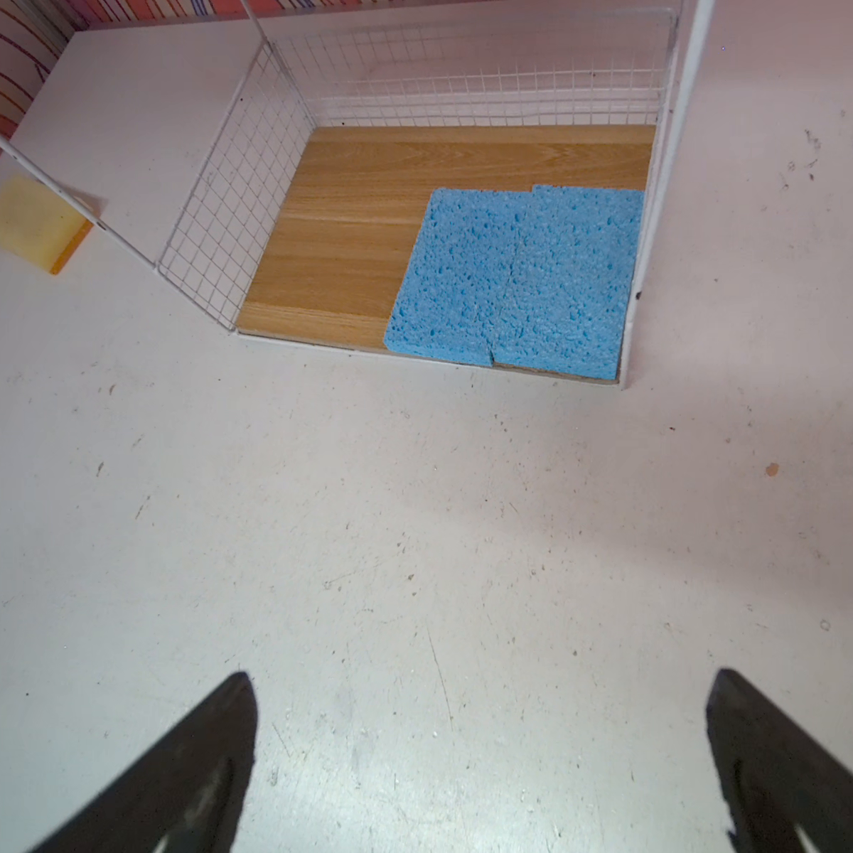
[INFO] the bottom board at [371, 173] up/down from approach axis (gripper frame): 8.4 centimeters up.
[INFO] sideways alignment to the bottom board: 7.8 centimeters to the left.
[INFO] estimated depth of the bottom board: 39.0 centimeters.
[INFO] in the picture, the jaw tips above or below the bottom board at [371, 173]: Below.
